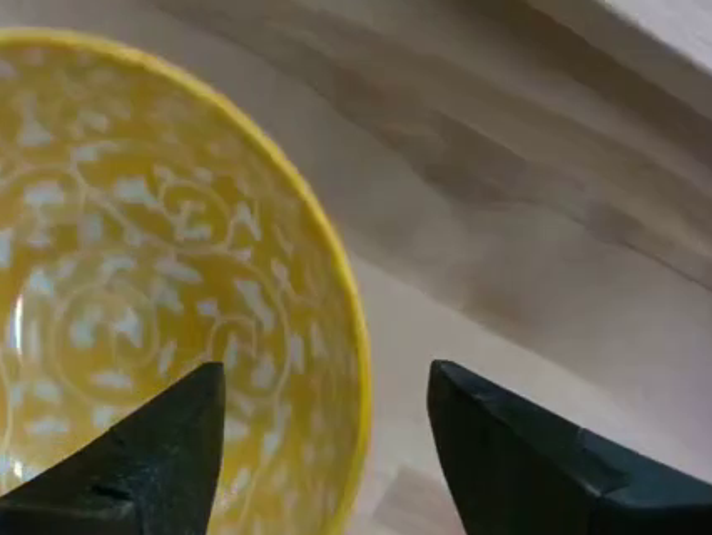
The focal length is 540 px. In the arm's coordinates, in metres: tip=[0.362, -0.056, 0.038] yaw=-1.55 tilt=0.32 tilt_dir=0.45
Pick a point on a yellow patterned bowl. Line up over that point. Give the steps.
Yellow patterned bowl: at (42, 286)
Where the gripper would land: (340, 395)
Gap right in the image: about -0.082 m
Gap up in the image: about 0.021 m
Image right, in the arm's axes = (cos(yaw), sin(yaw)) = (cos(-1.55), sin(-1.55)) = (0.021, -1.000)
Image up, in the arm's axes = (-sin(yaw), cos(yaw)) = (1.000, 0.021)
Move = gap right * image right + gap up * image up = -0.082 * (0.021, -1.000) + 0.021 * (1.000, 0.021) = (0.019, 0.082) m
New position = tip + move = (0.362, -0.056) + (0.019, 0.082) = (0.381, 0.026) m
Length of the move = sqrt(0.019^2 + 0.082^2) = 0.084 m
Lined up to begin with (within 0.02 m)? 0.084 >= 0.02, so no
